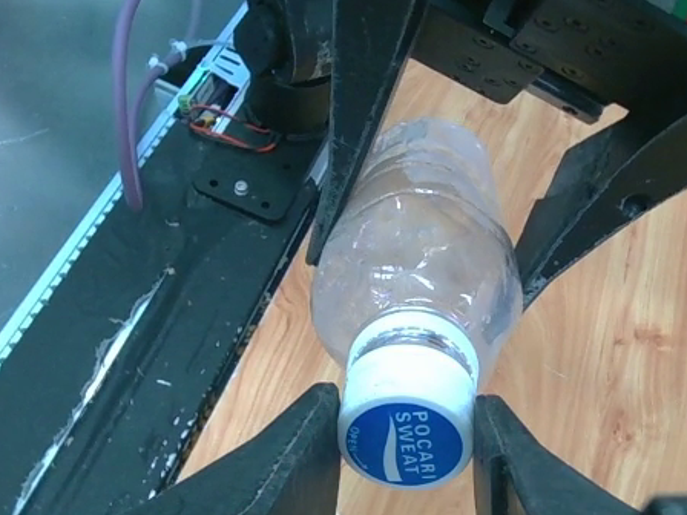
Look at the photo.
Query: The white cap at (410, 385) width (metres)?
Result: Somewhere near 0.027 m.
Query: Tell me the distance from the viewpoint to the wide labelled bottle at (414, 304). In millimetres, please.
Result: Looks like 157 mm.
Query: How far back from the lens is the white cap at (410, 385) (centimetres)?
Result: Looks like 13.2 cm.
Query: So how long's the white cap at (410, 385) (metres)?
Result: Looks like 0.039 m.
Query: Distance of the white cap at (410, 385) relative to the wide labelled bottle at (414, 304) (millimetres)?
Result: Best guess: 31 mm.
